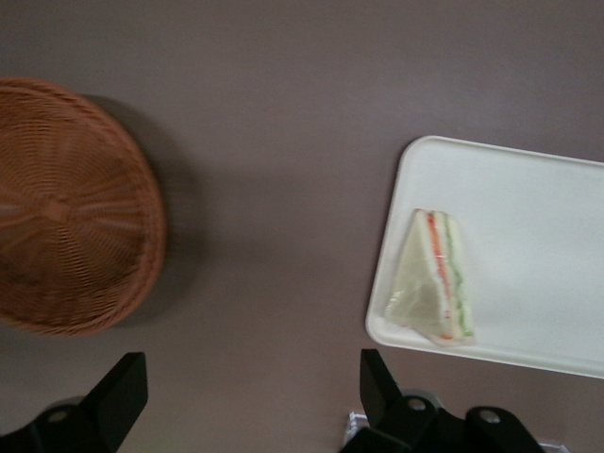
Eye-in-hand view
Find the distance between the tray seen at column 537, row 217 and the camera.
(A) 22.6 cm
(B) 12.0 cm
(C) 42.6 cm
(C) 42.6 cm
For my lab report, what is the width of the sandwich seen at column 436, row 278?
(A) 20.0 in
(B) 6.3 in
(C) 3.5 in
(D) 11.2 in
(C) 3.5 in
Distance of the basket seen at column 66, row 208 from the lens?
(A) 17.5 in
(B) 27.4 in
(A) 17.5 in
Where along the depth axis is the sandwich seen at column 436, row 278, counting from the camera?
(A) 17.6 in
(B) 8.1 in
(A) 17.6 in
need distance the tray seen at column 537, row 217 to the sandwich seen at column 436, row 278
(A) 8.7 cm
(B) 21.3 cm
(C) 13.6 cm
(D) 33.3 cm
(C) 13.6 cm
